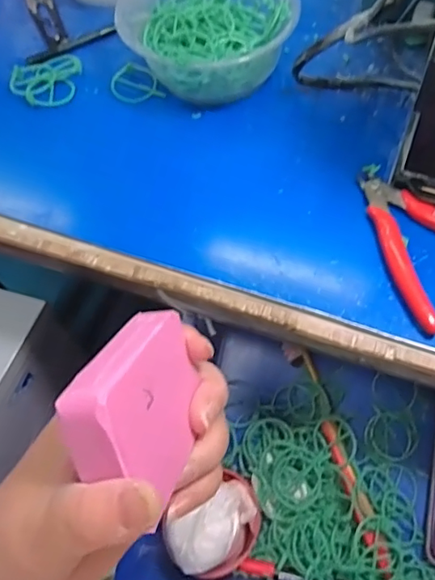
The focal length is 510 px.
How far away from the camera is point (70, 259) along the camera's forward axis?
0.353m

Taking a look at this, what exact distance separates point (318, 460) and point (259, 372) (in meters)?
0.084

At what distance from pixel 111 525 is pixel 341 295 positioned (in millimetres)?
185

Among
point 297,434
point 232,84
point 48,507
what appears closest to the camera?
point 48,507

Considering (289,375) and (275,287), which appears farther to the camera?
(289,375)

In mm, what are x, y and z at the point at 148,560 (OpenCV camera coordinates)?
(-43, 180, 387)

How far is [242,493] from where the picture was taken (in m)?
0.385

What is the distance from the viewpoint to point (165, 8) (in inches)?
15.19

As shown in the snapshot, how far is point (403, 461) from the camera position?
0.405 m

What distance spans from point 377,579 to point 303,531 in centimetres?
5.8

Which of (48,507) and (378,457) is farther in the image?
(378,457)

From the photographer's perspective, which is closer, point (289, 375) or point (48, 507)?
point (48, 507)

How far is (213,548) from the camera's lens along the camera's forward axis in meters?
0.369

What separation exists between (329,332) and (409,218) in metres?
0.096

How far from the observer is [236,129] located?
38.6cm

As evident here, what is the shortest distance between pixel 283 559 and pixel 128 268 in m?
0.240

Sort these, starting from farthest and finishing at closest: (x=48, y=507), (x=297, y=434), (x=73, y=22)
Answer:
(x=73, y=22), (x=297, y=434), (x=48, y=507)

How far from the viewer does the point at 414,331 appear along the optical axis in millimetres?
298

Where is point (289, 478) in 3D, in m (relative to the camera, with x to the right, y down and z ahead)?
(0.057, 0.141, 0.411)

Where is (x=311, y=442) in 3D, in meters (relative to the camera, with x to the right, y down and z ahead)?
(0.076, 0.116, 0.415)

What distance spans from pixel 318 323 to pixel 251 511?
0.153 meters

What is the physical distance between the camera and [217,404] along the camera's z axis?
24.5 cm

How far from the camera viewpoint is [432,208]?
12.65 inches
